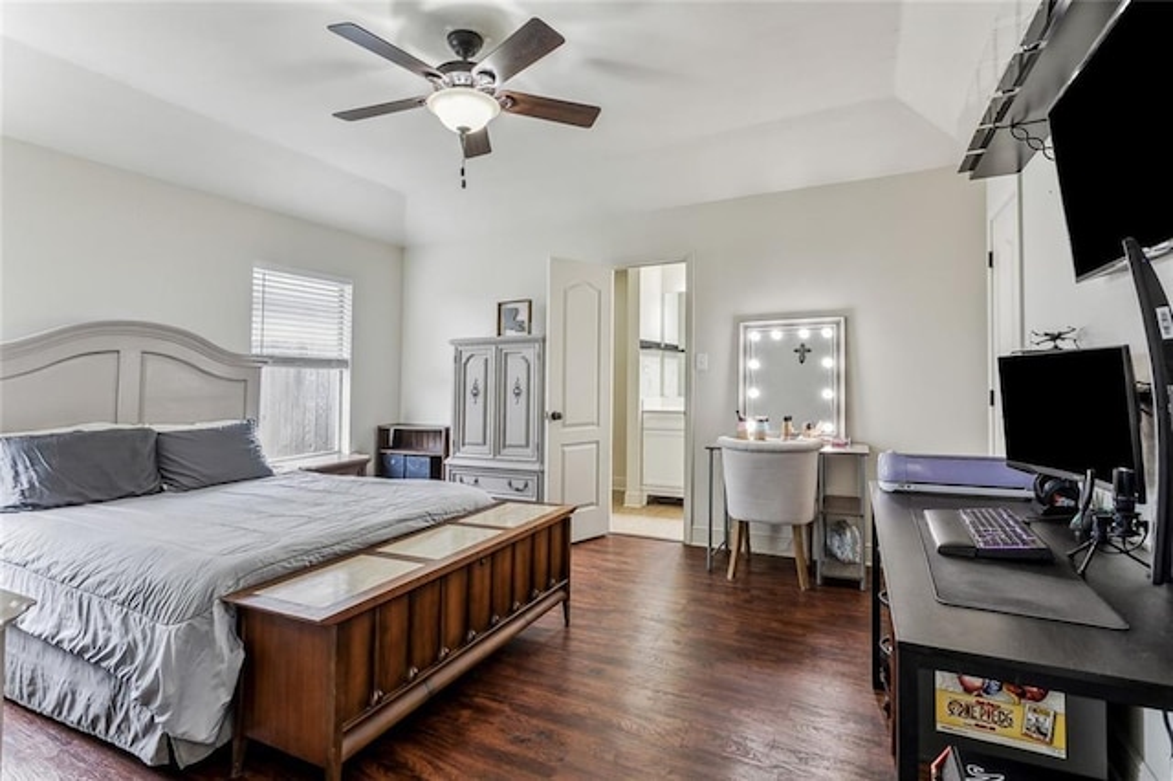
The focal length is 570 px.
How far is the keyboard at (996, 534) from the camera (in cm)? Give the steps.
Edges: (929, 534), (1043, 540)
True size across the view ≈ 28.3 cm
Size in the image = √((1043 − 929)² + (540 − 534)²) = 114 px
Depth = focal length × true size ÷ size in the image = 570 × 28.3 ÷ 114 = 141.5 cm
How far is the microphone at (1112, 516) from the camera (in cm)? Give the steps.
Edges: (1124, 466), (1124, 544)
True size across the view ≈ 18.0 cm
Size in the image = 544 − 466 = 78 px
Depth = focal length × true size ÷ size in the image = 570 × 18.0 ÷ 78 = 131.5 cm
